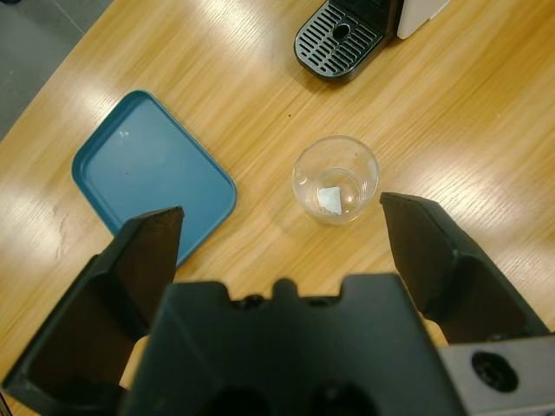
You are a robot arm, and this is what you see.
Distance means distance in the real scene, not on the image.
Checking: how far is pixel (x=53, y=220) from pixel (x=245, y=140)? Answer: 32.7 centimetres
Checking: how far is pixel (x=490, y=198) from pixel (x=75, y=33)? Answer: 224.0 centimetres
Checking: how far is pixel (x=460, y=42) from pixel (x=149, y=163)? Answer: 40.8 centimetres
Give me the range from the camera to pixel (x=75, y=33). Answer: 150.9 centimetres
